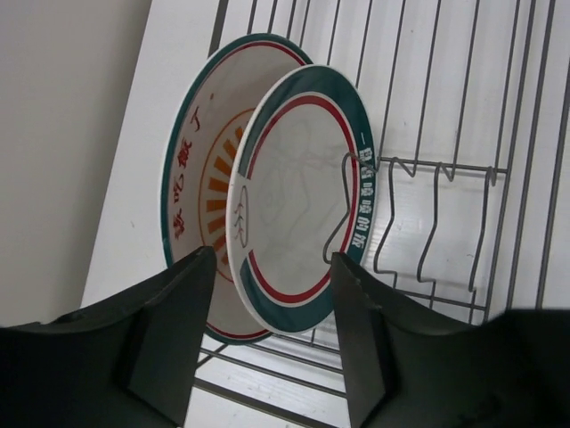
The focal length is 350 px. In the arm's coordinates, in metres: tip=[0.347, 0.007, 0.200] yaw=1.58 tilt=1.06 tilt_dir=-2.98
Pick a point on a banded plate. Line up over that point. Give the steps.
Banded plate: at (285, 214)
Spot straight below the gripper: (321, 263)
Gap right in the picture ≈ -0.016 m
Gap up in the picture ≈ 0.031 m
Picture right, in the arm's axes = (cos(yaw), sin(yaw)) = (cos(1.58), sin(1.58)) = (-0.009, 1.000)
Picture up, in the arm's axes = (-sin(yaw), cos(yaw)) = (-1.000, -0.009)
Move = gap right × picture right + gap up × picture up = -0.016 × (-0.009, 1.000) + 0.031 × (-1.000, -0.009) = (-0.031, -0.016) m
Target = tip + move = (0.347, 0.007) + (-0.031, -0.016) = (0.316, -0.009) m
Distance to move = √((-0.031)² + (-0.016)²) = 0.035 m
Lined up before the move (within 0.02 m)? 0.035 ≥ 0.02, so no
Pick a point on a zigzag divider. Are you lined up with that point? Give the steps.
Zigzag divider: at (435, 219)
Spot straight below the gripper: (321, 263)
Gap right in the picture ≈ 0.089 m
Gap up in the picture ≈ 0.039 m
Picture right, in the arm's axes = (cos(yaw), sin(yaw)) = (cos(1.58), sin(1.58)) = (-0.009, 1.000)
Picture up, in the arm's axes = (-sin(yaw), cos(yaw)) = (-1.000, -0.009)
Move = gap right × picture right + gap up × picture up = 0.089 × (-0.009, 1.000) + 0.039 × (-1.000, -0.009) = (-0.040, 0.089) m
Target = tip + move = (0.347, 0.007) + (-0.040, 0.089) = (0.307, 0.096) m
Distance to move = √((-0.040)² + 0.089²) = 0.098 m
Lined up (within 0.02 m)? 0.098 ≥ 0.02, so no
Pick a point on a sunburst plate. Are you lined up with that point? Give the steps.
Sunburst plate: at (200, 169)
Spot straight below the gripper: (321, 263)
Gap right in the picture ≈ -0.048 m
Gap up in the picture ≈ 0.047 m
Picture right, in the arm's axes = (cos(yaw), sin(yaw)) = (cos(1.58), sin(1.58)) = (-0.009, 1.000)
Picture up, in the arm's axes = (-sin(yaw), cos(yaw)) = (-1.000, -0.009)
Move = gap right × picture right + gap up × picture up = -0.048 × (-0.009, 1.000) + 0.047 × (-1.000, -0.009) = (-0.047, -0.048) m
Target = tip + move = (0.347, 0.007) + (-0.047, -0.048) = (0.300, -0.041) m
Distance to move = √((-0.047)² + (-0.048)²) = 0.067 m
Lined up (within 0.02 m)? 0.067 ≥ 0.02, so no
